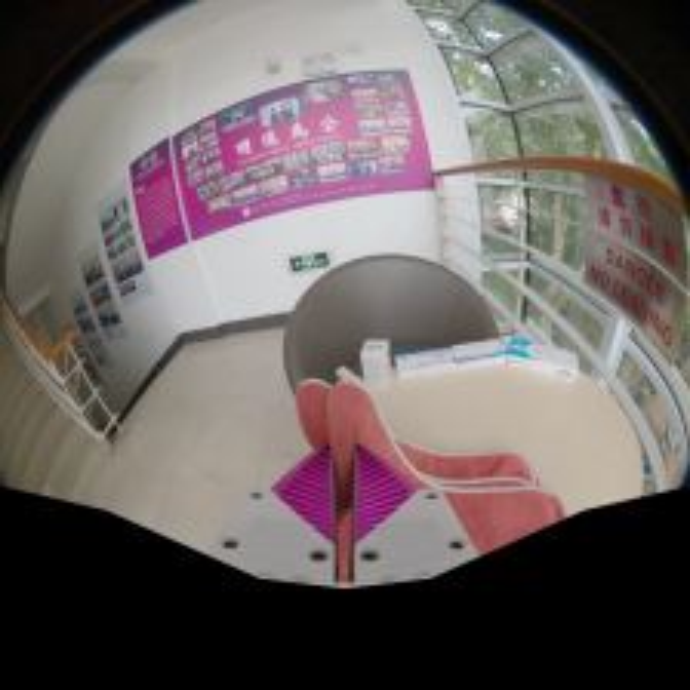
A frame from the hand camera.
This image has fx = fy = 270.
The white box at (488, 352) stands 0.019 m high.
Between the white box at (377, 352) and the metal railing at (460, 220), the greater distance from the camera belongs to the metal railing.
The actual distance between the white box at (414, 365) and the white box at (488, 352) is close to 0.151 m.
